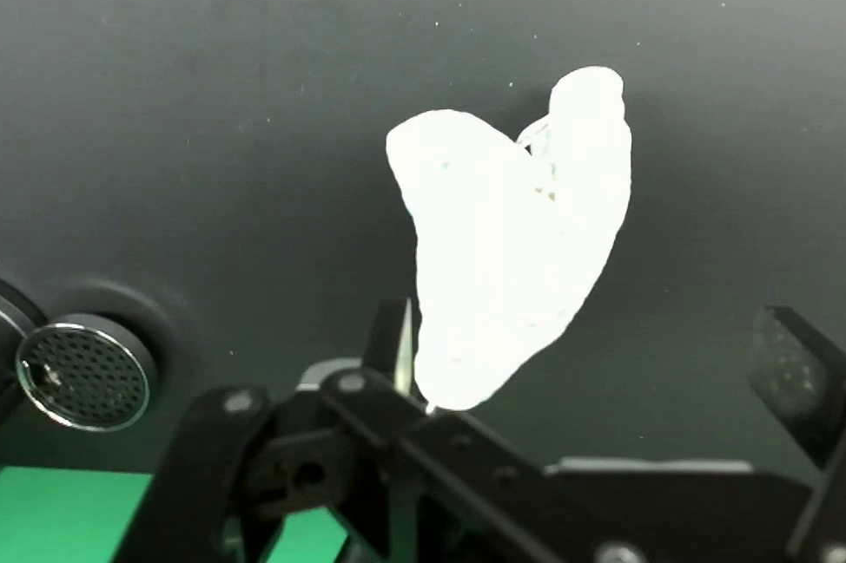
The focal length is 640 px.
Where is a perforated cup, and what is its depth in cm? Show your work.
Location: (86, 376)
Opposite edges: (16, 354), (153, 389)
Size in the image = sqrt((153 - 16)**2 + (389 - 354)**2) = 141 px
Physical size ~ 9.3 cm
Distance = focal length * physical size / size in the image = 640 * 9.3 / 141 = 42.2 cm
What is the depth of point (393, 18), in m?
0.37
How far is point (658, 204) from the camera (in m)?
0.42
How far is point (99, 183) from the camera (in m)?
0.41
